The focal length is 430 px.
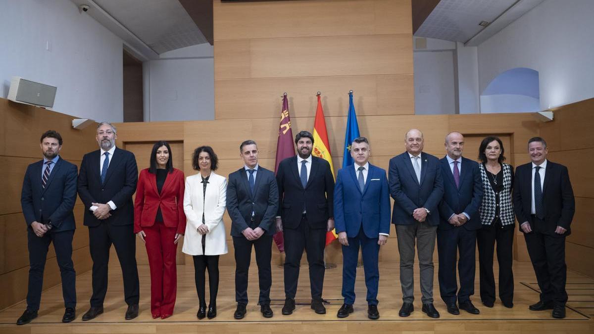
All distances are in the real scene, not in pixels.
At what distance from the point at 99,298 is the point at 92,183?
97 cm

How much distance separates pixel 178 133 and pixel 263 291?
9.99 ft

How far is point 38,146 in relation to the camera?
455cm

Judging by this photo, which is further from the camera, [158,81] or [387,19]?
[158,81]

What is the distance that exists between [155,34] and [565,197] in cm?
679

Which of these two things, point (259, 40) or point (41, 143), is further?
point (259, 40)

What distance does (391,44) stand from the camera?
18.9ft

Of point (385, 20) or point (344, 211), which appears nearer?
point (344, 211)

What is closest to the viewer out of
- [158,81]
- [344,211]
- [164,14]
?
[344,211]

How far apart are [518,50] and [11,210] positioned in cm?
728

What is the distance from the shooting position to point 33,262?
3.54 m

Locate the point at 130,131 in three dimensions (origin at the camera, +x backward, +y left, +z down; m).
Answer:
(-5.88, 2.29, -0.48)

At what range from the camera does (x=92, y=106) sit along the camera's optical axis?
241 inches

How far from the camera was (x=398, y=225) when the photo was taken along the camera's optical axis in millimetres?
3525

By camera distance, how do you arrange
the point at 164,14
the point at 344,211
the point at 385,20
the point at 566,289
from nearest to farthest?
1. the point at 344,211
2. the point at 566,289
3. the point at 385,20
4. the point at 164,14

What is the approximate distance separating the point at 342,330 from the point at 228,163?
2999mm

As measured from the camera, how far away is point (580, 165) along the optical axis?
4977 mm

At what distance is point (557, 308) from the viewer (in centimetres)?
343

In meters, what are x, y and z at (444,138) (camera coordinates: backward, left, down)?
(-5.62, -1.94, -0.38)

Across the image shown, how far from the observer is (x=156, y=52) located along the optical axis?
860 cm

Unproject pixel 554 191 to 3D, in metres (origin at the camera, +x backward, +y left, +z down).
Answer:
(-3.54, -2.14, 0.20)

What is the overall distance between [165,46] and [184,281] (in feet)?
17.4

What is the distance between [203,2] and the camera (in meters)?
6.52
